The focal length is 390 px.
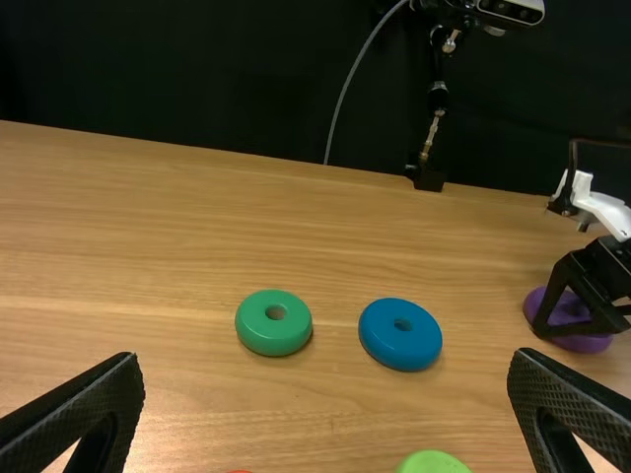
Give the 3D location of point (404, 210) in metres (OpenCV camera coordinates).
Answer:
(0.118, -0.033, 0.531)

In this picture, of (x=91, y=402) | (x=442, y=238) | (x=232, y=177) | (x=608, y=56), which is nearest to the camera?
(x=91, y=402)

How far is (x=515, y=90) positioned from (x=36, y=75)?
2.628 feet

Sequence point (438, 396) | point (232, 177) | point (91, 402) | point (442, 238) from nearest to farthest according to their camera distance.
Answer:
point (91, 402), point (438, 396), point (442, 238), point (232, 177)

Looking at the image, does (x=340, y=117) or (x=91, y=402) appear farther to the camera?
(x=340, y=117)

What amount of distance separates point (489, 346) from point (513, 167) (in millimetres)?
564

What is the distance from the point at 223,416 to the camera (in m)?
0.232

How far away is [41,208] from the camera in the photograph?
0.376 meters

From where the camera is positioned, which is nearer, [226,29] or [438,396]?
[438,396]

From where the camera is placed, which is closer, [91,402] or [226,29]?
[91,402]

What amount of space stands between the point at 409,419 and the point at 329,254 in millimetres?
186

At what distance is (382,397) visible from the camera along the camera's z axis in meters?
0.265

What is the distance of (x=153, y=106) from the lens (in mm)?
635

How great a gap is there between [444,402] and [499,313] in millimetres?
139

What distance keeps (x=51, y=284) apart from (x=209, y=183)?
229mm

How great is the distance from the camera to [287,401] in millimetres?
249

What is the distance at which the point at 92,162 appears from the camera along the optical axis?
0.476m

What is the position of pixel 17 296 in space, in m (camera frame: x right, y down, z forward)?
(-0.220, 0.045, 0.279)

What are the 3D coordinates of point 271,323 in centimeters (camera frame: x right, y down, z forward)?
(-3.4, 6.4, 27.8)

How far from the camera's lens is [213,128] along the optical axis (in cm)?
66.6

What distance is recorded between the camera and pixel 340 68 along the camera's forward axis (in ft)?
2.091

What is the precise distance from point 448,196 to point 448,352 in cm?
34.4

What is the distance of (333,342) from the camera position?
11.85 inches
